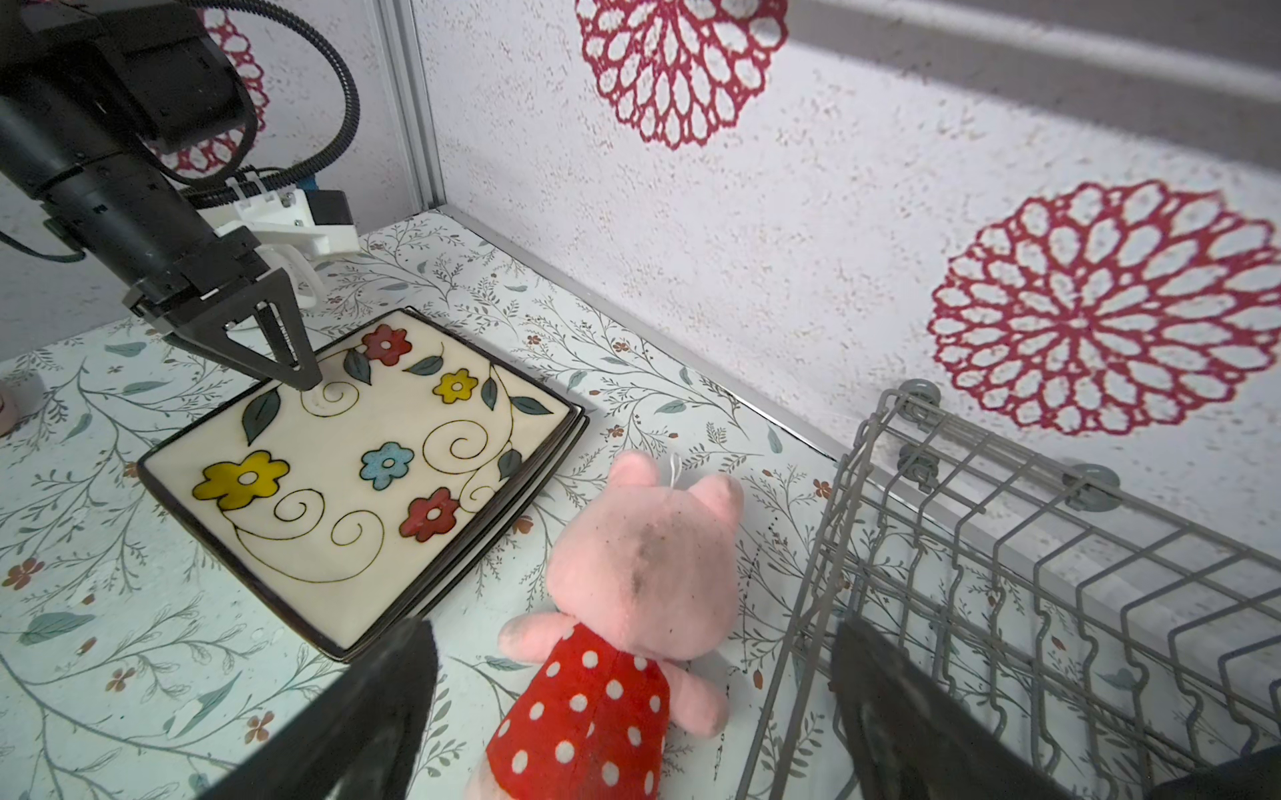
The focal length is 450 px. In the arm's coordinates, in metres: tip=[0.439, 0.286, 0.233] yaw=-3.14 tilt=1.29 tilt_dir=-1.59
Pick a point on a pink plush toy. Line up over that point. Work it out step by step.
Pink plush toy: at (642, 576)
Where the gripper would land: (602, 776)
Gap right in the picture: about 0.017 m
Gap up in the picture: about 0.077 m
Picture right, in the arm's axes = (cos(yaw), sin(yaw)) = (cos(-3.14), sin(-3.14)) = (-1.000, -0.002)
Picture up, in the arm's axes = (-sin(yaw), cos(yaw)) = (0.002, -1.000)
Move = gap right * picture right + gap up * picture up = 0.017 * (-1.000, -0.002) + 0.077 * (0.002, -1.000) = (-0.017, -0.077) m
Goal = tip + move = (0.439, 0.286) + (-0.017, -0.077) = (0.422, 0.209) m
Length of the move = sqrt((-0.017)^2 + (-0.077)^2) = 0.079 m
Lined up before the move (within 0.02 m)? 0.079 >= 0.02, so no
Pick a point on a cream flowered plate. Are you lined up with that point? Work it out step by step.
Cream flowered plate: at (349, 487)
Where the gripper would land: (602, 776)
Gap right in the picture: about -0.180 m
Gap up in the picture: about 0.149 m
Picture right, in the arm's axes = (cos(yaw), sin(yaw)) = (cos(-3.14), sin(-3.14)) = (-1.000, -0.002)
Picture up, in the arm's axes = (-sin(yaw), cos(yaw)) = (0.002, -1.000)
Move = gap right * picture right + gap up * picture up = -0.180 * (-1.000, -0.002) + 0.149 * (0.002, -1.000) = (0.180, -0.149) m
Goal = tip + move = (0.439, 0.286) + (0.180, -0.149) = (0.619, 0.137) m
Length of the move = sqrt(0.180^2 + (-0.149)^2) = 0.234 m
Lined up (within 0.02 m)? 0.234 >= 0.02, so no
